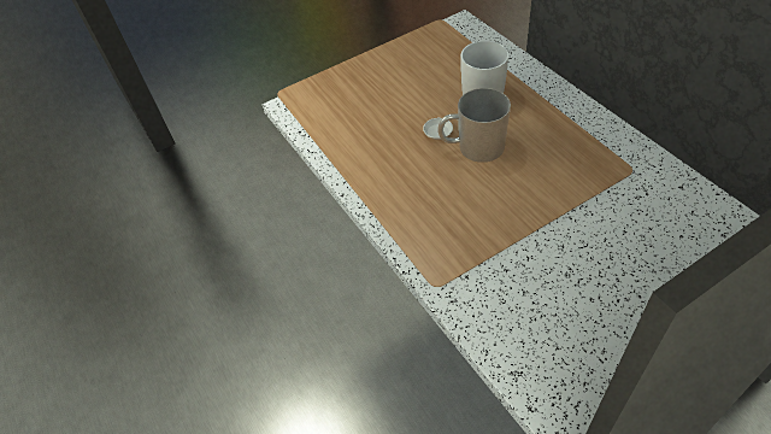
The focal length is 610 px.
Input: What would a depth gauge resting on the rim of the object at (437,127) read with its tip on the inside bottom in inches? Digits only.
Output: 0.4
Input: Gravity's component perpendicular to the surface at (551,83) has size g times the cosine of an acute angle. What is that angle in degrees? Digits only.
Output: 0
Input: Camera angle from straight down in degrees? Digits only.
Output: 39
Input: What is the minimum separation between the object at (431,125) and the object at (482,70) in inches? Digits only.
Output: 2.3
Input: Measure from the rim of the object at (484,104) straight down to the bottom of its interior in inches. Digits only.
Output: 3.7
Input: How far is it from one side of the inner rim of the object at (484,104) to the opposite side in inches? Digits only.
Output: 3.4
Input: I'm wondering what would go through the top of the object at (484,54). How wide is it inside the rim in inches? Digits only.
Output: 3.2
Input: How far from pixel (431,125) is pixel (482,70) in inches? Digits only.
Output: 5.5
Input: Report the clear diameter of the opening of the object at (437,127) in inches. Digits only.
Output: 2.1
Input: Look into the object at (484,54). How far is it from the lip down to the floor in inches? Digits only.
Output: 4.1
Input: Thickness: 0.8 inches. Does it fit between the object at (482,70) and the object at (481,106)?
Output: yes
